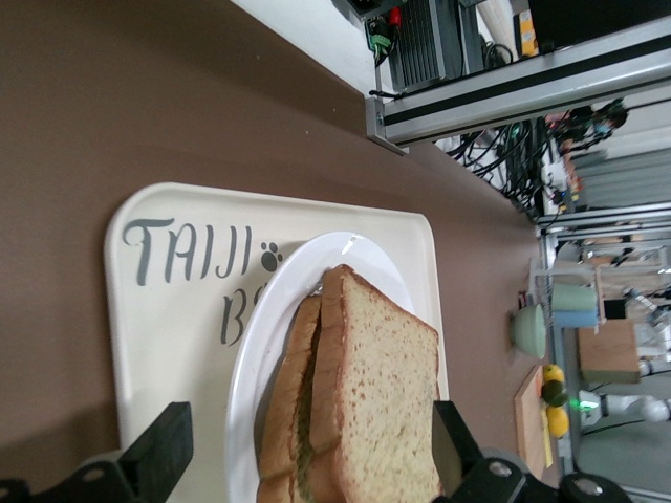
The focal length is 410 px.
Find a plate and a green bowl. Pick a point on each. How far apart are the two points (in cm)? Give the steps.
Plate: at (329, 250), depth ≈ 26.7 cm
Green bowl: at (527, 325), depth ≈ 89.8 cm
Gap in the image plane ≈ 45.4 cm
Depth gap = 89.8 − 26.7 = 63.1 cm
Total distance = √(gap in the image plane² + depth gap²) = √(45.4² + 63.1²) = 77.7 cm
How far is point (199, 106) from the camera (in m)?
0.229
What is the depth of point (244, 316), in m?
0.240
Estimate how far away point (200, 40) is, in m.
0.233
